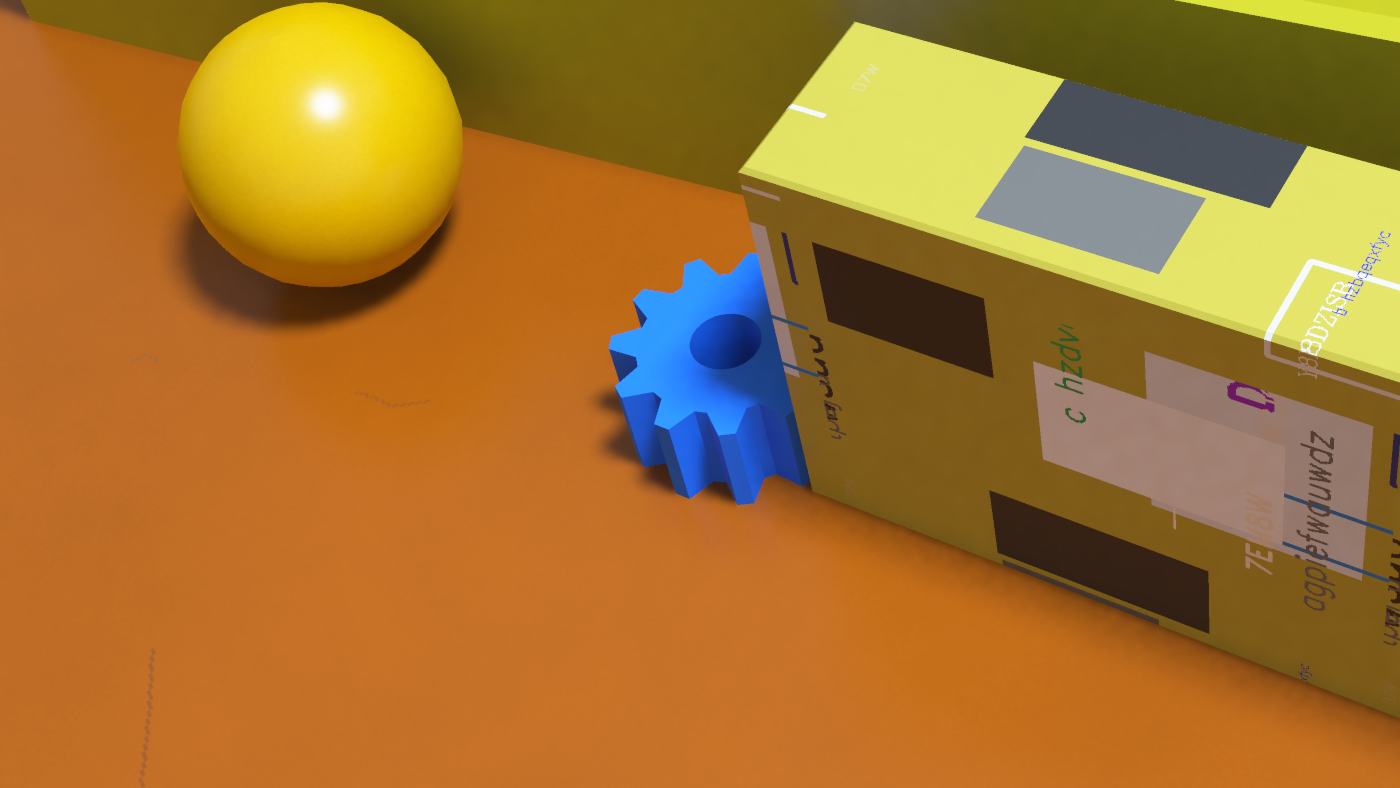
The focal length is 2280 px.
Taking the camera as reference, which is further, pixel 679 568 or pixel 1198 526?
pixel 679 568

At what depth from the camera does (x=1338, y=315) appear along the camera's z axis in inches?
12.31

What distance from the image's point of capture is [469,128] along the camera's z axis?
19.53 inches

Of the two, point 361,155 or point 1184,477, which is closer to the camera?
point 1184,477

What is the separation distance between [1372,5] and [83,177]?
0.280 m

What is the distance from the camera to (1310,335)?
31.1 centimetres

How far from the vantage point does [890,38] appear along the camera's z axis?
36.5cm

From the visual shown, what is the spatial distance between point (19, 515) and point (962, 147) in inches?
8.27

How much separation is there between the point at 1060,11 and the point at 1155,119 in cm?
5.0

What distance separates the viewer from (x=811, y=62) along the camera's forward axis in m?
0.426

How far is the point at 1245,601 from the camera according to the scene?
36.4 cm

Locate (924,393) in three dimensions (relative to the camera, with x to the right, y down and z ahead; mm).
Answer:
(37, 0, 370)

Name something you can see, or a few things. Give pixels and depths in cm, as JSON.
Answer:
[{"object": "ball", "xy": [320, 145], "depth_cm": 43.0}]

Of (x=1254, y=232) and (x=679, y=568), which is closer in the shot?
(x=1254, y=232)

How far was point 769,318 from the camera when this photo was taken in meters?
0.417

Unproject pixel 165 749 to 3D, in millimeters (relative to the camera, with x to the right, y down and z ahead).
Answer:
(-95, 63, 405)

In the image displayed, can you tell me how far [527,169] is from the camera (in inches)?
19.07

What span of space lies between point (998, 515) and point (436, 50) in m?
0.169
